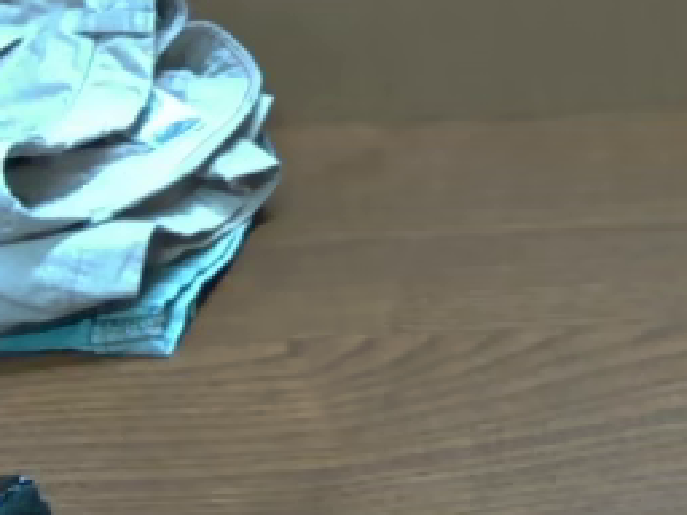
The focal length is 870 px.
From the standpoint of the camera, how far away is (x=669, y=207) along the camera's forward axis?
18.71 inches

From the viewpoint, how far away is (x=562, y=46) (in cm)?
57.6

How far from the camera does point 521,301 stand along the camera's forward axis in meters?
0.42

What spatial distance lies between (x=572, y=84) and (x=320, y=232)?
0.727 feet

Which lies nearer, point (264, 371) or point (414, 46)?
point (264, 371)

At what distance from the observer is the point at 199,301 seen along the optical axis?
1.486ft

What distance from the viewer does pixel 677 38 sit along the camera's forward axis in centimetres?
56.3

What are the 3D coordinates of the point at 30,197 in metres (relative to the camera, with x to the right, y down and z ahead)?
(-0.136, -0.027, 0.410)

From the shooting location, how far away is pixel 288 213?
1.719 feet

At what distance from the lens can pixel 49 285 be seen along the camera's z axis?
1.289 ft

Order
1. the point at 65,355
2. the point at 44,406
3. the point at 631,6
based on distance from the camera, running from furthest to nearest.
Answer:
the point at 631,6 > the point at 65,355 > the point at 44,406

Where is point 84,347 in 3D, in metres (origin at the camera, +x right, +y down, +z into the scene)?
(-0.115, 0.040, 0.420)

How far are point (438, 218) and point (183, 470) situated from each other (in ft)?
0.69

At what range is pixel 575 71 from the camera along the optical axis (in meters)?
0.59

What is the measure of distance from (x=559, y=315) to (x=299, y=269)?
14.2 centimetres

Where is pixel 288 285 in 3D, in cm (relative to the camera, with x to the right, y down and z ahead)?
(-2.6, 1.4, 45.6)

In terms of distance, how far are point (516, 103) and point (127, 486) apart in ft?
1.25

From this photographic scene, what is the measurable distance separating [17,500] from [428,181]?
456 mm

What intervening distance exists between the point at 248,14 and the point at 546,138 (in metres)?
0.21

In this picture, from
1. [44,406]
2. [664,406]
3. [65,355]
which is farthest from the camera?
[65,355]

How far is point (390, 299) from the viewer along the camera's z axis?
435 mm

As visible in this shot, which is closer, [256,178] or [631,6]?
[256,178]

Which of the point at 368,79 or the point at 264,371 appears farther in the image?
the point at 368,79
